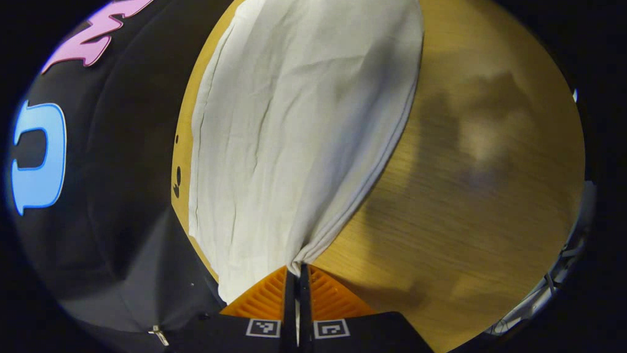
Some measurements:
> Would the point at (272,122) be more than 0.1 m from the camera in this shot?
Yes
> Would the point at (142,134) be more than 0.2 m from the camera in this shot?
Yes
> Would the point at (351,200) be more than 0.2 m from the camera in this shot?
No
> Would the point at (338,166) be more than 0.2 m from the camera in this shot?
No
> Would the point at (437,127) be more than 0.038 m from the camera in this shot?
Yes
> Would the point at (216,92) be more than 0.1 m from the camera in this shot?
Yes
